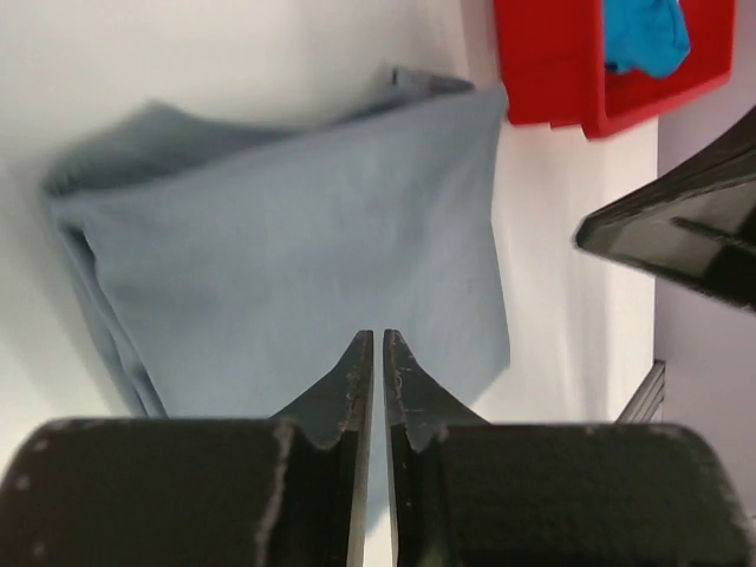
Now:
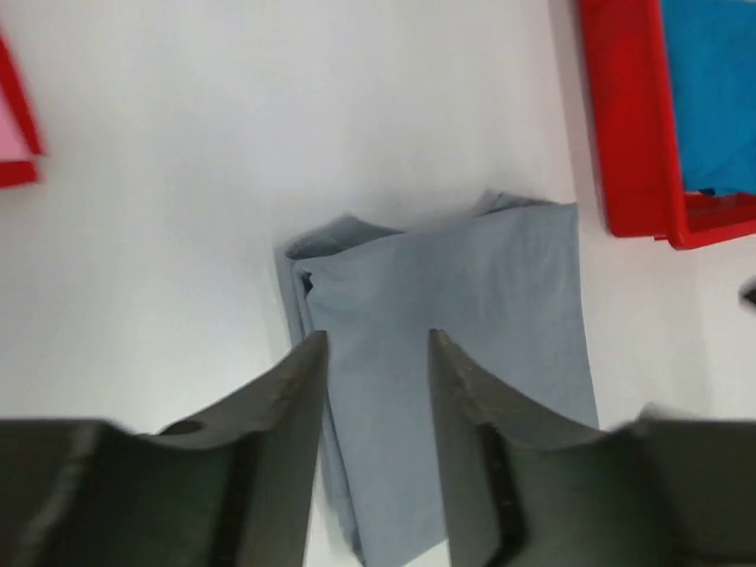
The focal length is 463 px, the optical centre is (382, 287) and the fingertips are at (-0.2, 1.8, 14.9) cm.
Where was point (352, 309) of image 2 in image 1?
[170, 271]
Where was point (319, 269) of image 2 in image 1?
[105, 215]
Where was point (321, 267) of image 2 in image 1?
[109, 211]
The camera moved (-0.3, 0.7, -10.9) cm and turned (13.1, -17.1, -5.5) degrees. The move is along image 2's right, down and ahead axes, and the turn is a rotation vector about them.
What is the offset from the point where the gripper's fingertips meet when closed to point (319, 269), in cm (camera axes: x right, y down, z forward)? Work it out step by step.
In image 1: (105, 215)
Lens distortion: small
With the camera's turn undone = (105, 215) rotated by (-13.1, 17.1, 5.5) degrees = (273, 307)
Disparity in x = 273 - 319 = -46 px
Pixels from centre = 273 - 382 = -109 px
Depth = (focal length * move right - pixels from centre * move ahead) / disparity = (463 * (-0.3) - (-109) * (-10.9)) / (-46) = (-138.9 - 1188.1) / (-46) = -1327 / (-46) = 28.8 cm
Right of the camera = (x - centre x) * depth / focal length = (319 - 382) * 28.8 / 463 = -3.9 cm
Down from the camera = (y - centre y) * depth / focal length = (269 - 287) * 28.8 / 463 = -1.1 cm
From the fingertips = (right, down, depth) - fingertips = (-3.9, -1.1, 28.8) - (-0.2, 1.8, 14.9) = (-3.7, -2.9, 13.9) cm
Would closing now pinch that exact spot? no
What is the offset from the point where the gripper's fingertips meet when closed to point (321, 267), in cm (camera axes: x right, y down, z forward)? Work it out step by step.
In image 1: (109, 211)
Lens distortion: small
With the camera's turn undone = (109, 211) rotated by (-13.1, 17.1, 5.5) degrees = (277, 304)
Disparity in x = 277 - 321 = -44 px
Pixels from centre = 277 - 382 = -105 px
Depth = (focal length * move right - pixels from centre * move ahead) / disparity = (463 * (-0.3) - (-105) * (-10.9)) / (-44) = (-138.9 - 1144.5) / (-44) = -1283.4 / (-44) = 29.2 cm
Right of the camera = (x - centre x) * depth / focal length = (321 - 382) * 29.2 / 463 = -3.8 cm
Down from the camera = (y - centre y) * depth / focal length = (267 - 287) * 29.2 / 463 = -1.3 cm
From the fingertips = (right, down, depth) - fingertips = (-3.8, -1.3, 29.2) - (-0.2, 1.8, 14.9) = (-3.6, -3.1, 14.3) cm
Would closing now pinch that exact spot? no
